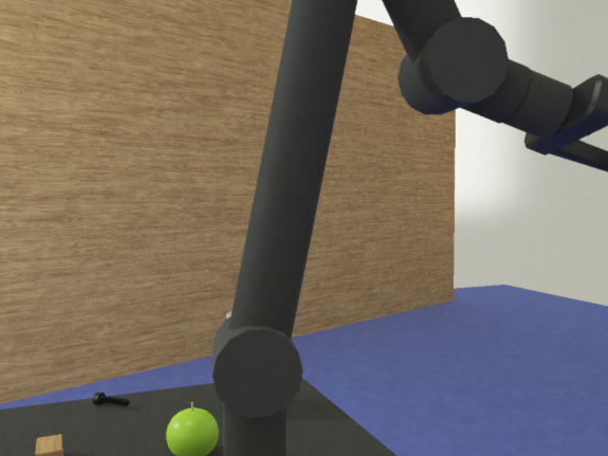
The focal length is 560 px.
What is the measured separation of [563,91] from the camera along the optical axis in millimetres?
552

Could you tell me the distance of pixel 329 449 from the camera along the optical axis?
0.706 meters

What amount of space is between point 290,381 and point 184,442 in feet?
0.763

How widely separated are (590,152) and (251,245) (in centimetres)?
40.3

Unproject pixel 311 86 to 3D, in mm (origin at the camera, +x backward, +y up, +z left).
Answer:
(-495, 125, -6)

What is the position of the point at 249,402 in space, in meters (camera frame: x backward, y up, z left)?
(-0.489, -0.153, 0.048)

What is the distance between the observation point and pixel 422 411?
2760 millimetres

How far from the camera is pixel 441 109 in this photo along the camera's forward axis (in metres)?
0.572

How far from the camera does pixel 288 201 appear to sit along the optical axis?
1.632 feet

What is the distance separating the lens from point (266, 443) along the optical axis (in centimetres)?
50.8

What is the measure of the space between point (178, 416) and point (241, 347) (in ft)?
0.805

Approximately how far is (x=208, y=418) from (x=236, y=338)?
241mm

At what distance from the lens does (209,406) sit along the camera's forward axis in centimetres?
84.6

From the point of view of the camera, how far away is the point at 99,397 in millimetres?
847

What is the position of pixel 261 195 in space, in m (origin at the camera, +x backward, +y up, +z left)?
(-0.506, 0.030, 0.038)

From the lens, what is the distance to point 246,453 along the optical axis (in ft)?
1.662
